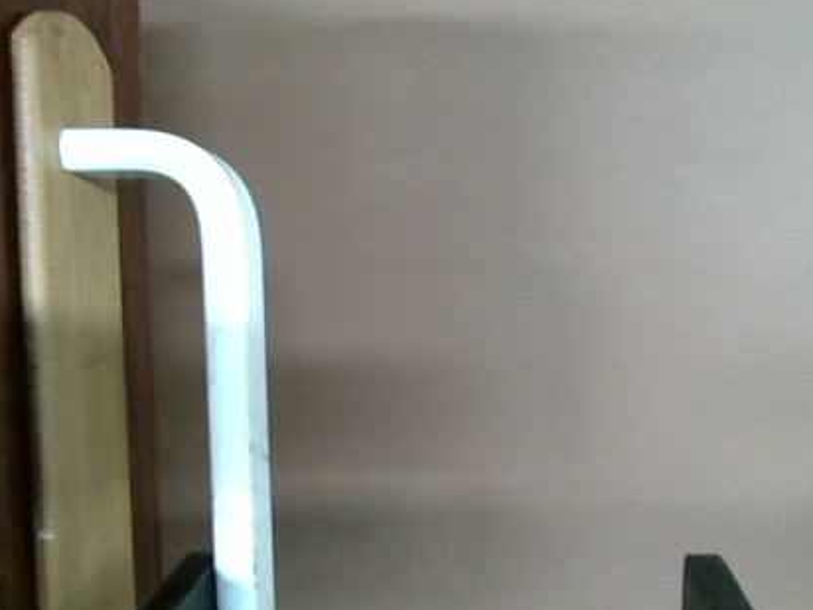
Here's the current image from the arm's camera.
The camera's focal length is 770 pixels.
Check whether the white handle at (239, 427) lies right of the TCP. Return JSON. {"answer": false}
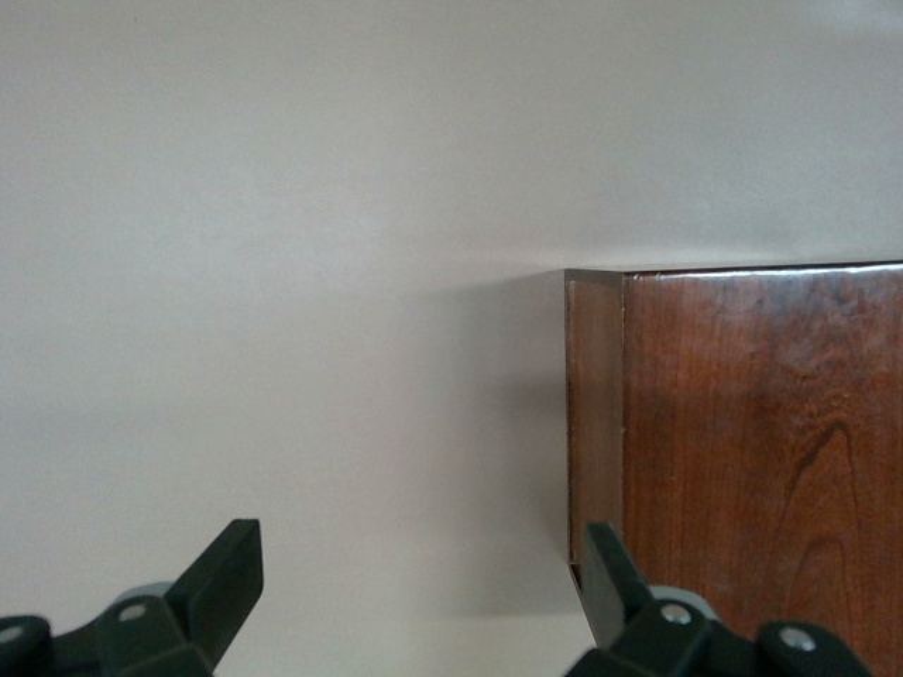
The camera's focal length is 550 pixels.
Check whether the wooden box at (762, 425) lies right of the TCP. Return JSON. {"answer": true}
